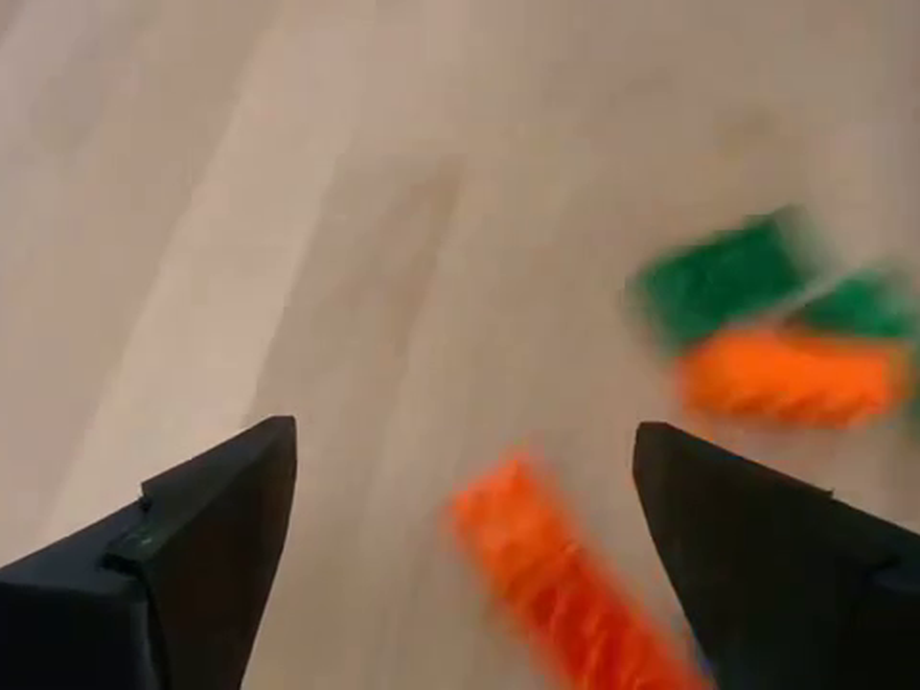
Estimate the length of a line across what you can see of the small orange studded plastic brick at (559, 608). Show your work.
Physical size ≈ 3.2 cm
Opposite edges: (525, 635), (608, 570)
Apparent size = √((608 − 525)² + (635 − 570)²) = 105 px
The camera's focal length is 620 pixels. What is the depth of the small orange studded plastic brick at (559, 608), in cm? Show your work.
Distance from the camera = focal length × physical size ÷ apparent size = 620 × 3.2 ÷ 105 = 18.9 cm
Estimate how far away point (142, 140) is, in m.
0.24
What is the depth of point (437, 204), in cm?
24.7
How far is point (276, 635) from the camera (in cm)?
19.2
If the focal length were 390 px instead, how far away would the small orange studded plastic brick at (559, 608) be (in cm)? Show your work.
Distance from the camera = focal length × physical size ÷ apparent size = 390 × 3.2 ÷ 105 = 11.9 cm
